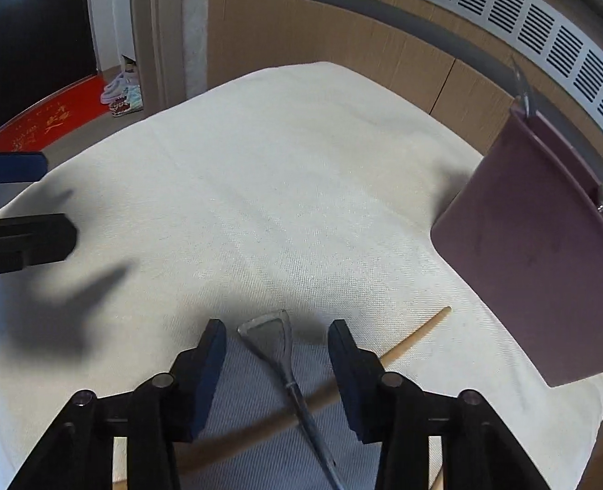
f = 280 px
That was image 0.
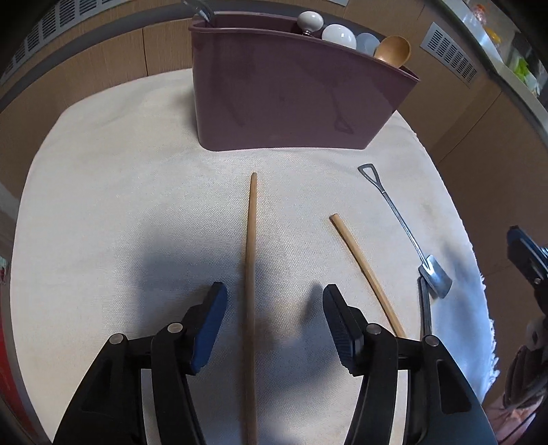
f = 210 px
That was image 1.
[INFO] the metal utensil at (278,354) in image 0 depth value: 12.4 centimetres
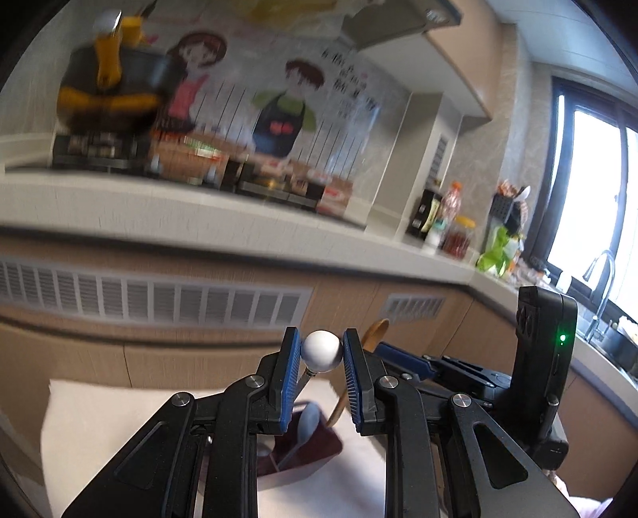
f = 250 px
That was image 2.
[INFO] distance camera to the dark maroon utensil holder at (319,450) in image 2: 26.4 centimetres
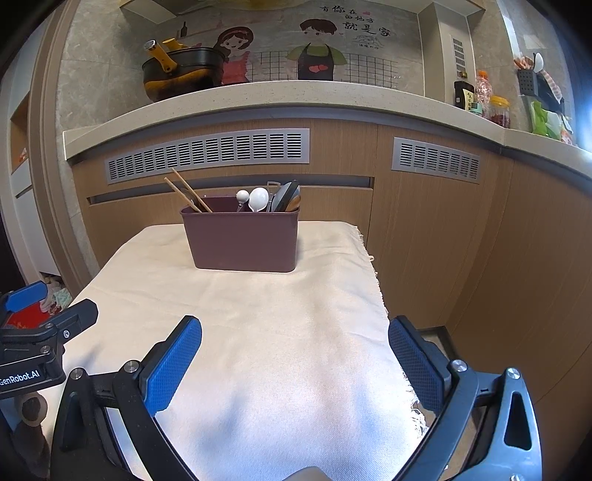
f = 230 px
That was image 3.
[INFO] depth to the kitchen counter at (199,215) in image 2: 23.2 centimetres
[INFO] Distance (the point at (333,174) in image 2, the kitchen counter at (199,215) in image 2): 79.9 centimetres
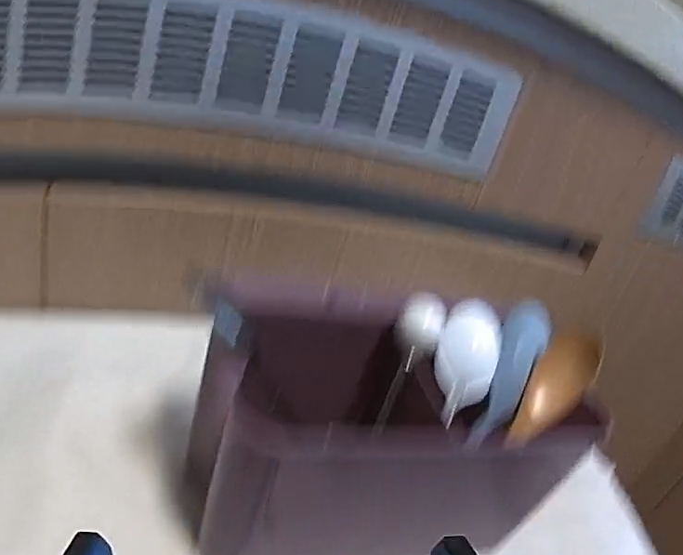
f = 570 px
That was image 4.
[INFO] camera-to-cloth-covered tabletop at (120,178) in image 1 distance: 13.5 centimetres
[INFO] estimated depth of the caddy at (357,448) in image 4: 18.8 centimetres
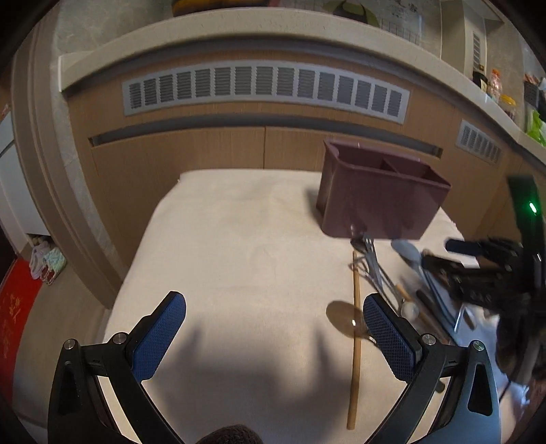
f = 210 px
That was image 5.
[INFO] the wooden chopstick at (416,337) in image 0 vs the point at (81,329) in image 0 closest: the point at (81,329) in image 0
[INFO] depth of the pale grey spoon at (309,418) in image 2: 27.9 centimetres
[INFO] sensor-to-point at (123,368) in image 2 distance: 27.1 centimetres
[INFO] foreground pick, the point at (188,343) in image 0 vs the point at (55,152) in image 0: the point at (188,343) in image 0
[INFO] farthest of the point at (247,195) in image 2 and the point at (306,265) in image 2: the point at (247,195) in image 2
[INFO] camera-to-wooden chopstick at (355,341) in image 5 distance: 16.7 centimetres
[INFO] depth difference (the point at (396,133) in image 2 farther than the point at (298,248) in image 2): 67.0 centimetres
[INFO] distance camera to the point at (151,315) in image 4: 37.8 centimetres
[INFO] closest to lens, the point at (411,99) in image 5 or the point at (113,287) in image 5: the point at (411,99) in image 5
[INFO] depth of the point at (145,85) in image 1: 19.2 centimetres
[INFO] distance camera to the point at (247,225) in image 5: 28.1 centimetres
